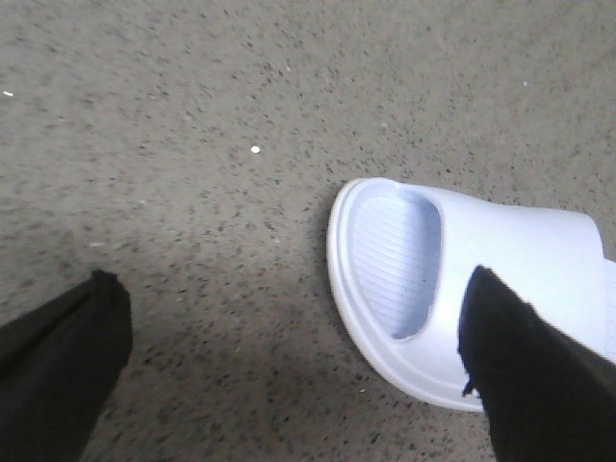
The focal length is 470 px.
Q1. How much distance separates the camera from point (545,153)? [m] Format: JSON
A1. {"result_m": 0.327}

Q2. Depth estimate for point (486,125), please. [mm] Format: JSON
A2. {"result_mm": 317}

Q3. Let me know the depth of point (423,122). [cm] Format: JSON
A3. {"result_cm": 29.7}

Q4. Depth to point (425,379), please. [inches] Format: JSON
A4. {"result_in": 8.1}

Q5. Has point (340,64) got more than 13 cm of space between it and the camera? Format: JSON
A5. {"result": true}

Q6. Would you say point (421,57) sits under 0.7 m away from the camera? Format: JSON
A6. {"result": true}

